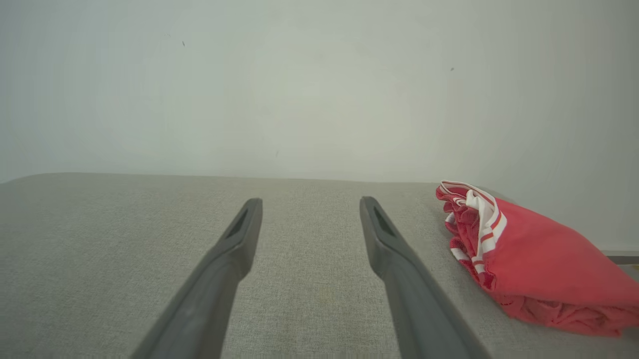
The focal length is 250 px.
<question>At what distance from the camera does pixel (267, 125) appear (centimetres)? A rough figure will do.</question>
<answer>roughly 59 cm</answer>
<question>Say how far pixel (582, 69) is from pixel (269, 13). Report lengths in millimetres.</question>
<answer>roughly 671 mm</answer>
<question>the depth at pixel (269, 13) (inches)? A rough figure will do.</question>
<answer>roughly 19 in</answer>
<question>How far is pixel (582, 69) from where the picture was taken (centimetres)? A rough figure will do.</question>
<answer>roughly 49 cm</answer>
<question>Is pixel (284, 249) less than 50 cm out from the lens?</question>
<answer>yes</answer>
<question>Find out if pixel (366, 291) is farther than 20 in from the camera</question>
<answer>no</answer>
